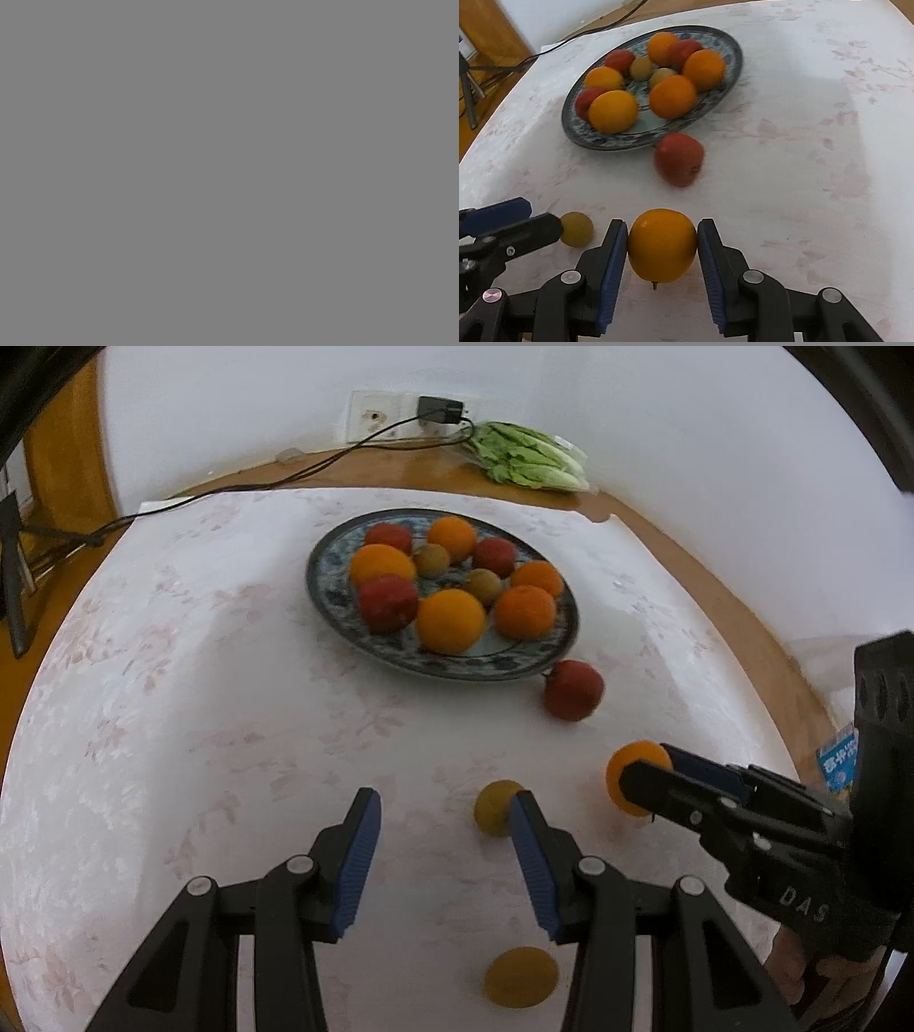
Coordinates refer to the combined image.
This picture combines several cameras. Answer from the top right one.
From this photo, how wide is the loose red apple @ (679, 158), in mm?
roughly 31 mm
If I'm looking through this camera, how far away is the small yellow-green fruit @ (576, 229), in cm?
roughly 15.8 cm
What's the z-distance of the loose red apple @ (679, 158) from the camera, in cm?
roughly 15.3 cm
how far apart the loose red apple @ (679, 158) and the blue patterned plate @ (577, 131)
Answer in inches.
roughly 4.5 in
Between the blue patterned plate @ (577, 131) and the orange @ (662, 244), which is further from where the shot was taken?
the blue patterned plate
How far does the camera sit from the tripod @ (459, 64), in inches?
roughly 15.1 in
